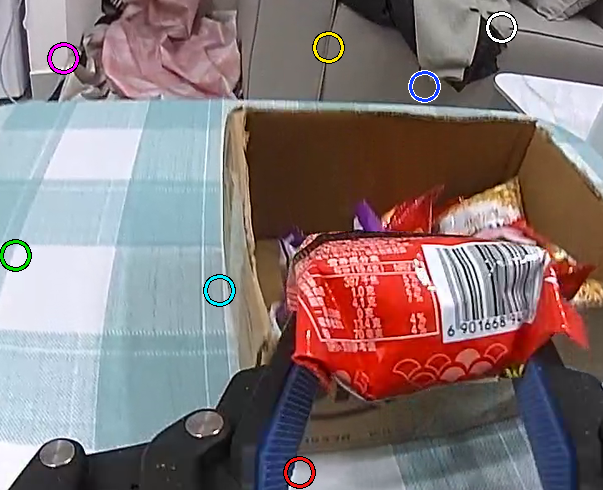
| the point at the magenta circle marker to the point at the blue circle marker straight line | 1.315m |
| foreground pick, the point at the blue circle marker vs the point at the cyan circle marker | the point at the cyan circle marker |
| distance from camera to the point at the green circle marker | 0.399m |
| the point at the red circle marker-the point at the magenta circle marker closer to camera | the point at the red circle marker |
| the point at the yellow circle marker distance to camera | 1.429m |
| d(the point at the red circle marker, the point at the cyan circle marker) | 0.159m |
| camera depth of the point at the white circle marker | 1.463m |
